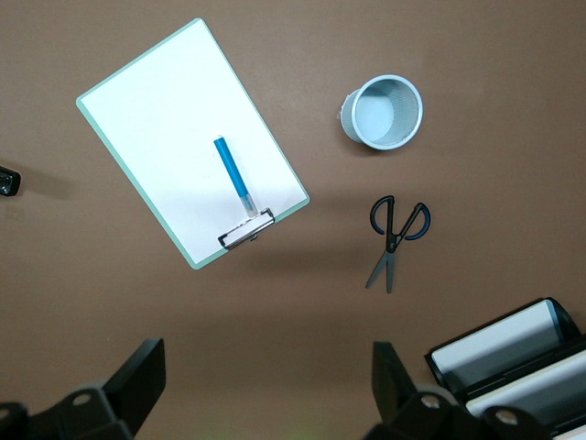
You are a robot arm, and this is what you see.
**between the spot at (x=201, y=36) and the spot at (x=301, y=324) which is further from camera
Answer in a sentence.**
Comparing how far the spot at (x=201, y=36) and the spot at (x=301, y=324) are from the camera, the farther is the spot at (x=301, y=324).

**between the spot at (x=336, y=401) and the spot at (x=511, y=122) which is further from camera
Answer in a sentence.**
Comparing how far the spot at (x=336, y=401) and the spot at (x=511, y=122) are from the camera, the farther is the spot at (x=336, y=401).

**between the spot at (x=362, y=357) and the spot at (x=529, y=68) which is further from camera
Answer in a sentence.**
Comparing how far the spot at (x=362, y=357) and the spot at (x=529, y=68) are from the camera, the farther is the spot at (x=362, y=357).

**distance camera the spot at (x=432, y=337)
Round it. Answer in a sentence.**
From the viewpoint of this photo, the spot at (x=432, y=337) is 62 centimetres away.

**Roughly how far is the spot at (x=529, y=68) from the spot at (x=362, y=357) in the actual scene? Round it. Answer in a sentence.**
The straight-line distance between the spot at (x=529, y=68) and the spot at (x=362, y=357) is 54 centimetres.

